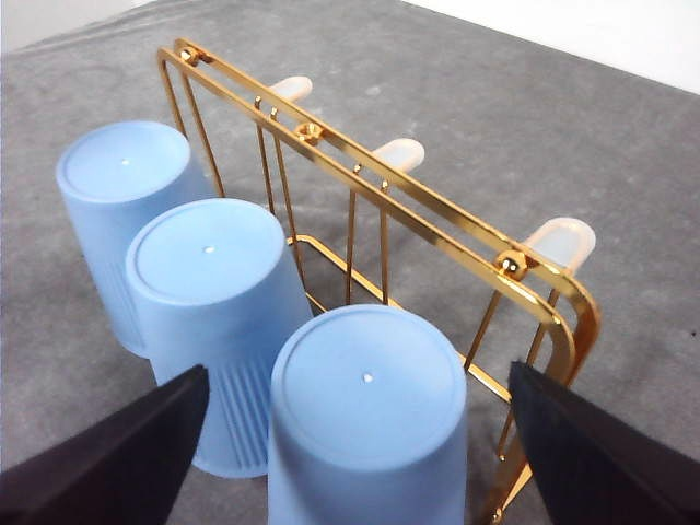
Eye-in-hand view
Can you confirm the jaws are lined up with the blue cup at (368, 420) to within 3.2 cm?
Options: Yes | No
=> Yes
